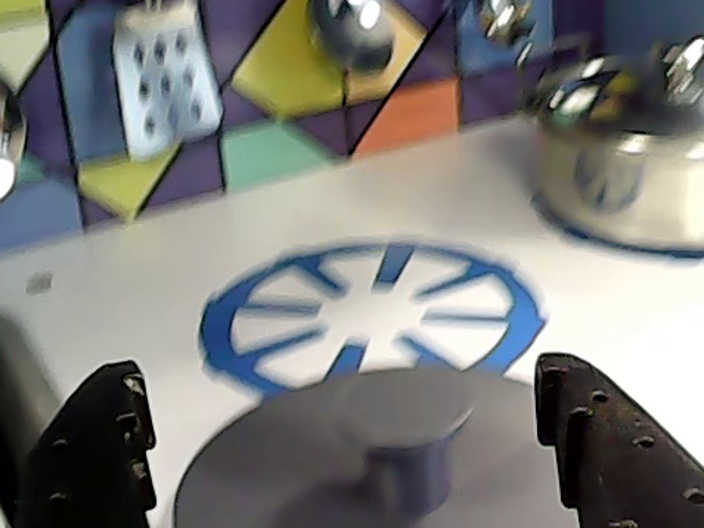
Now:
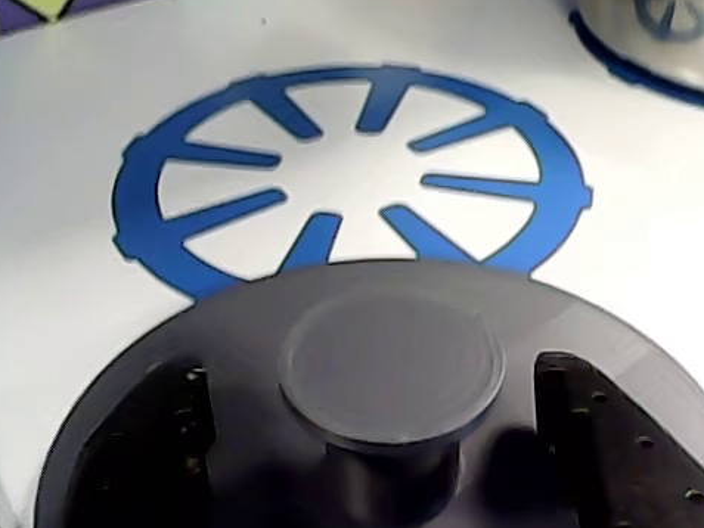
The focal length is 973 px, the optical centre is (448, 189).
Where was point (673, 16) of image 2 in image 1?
[605, 193]
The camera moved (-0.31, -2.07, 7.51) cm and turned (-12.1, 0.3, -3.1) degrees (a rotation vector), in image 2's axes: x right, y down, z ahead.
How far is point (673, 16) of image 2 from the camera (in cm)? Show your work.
Match in image 1: (605, 193)
Lens distortion: small
Without the rotation = (605, 193) rotated by (12.1, -0.3, 3.1) degrees = (608, -7)
Parallax in x = 608 - 673 = -65 px
Pixels from centre = 608 - 448 = 160 px
Depth = (focal length * move right - pixels from centre * move ahead) / parallax = (973 * (-0.31) - 160 * 7.51) / (-65) = (-301.63 - 1201.6) / (-65) = -1503.23 / (-65) = 23.1 cm
